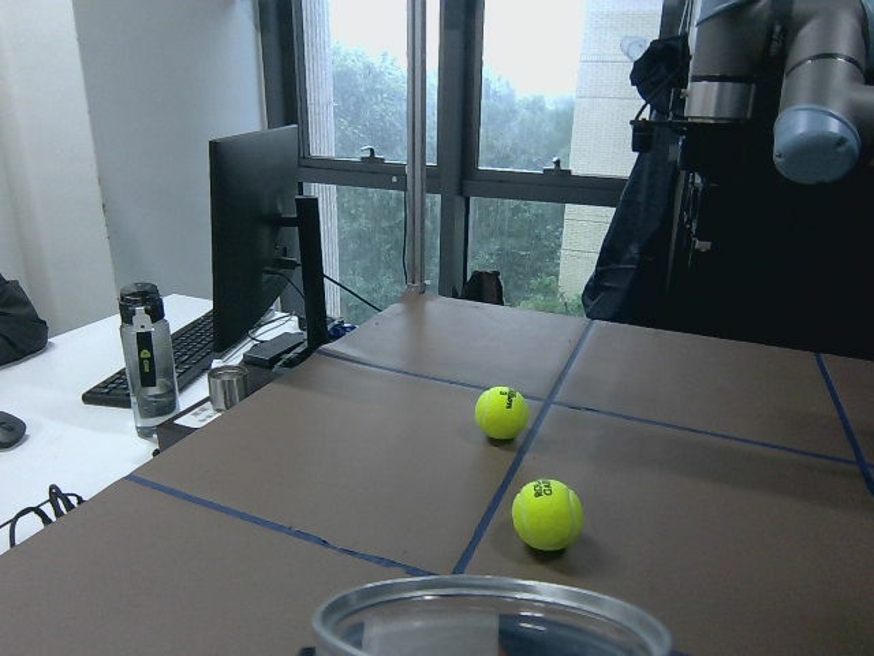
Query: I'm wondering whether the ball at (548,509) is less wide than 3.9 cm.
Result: No
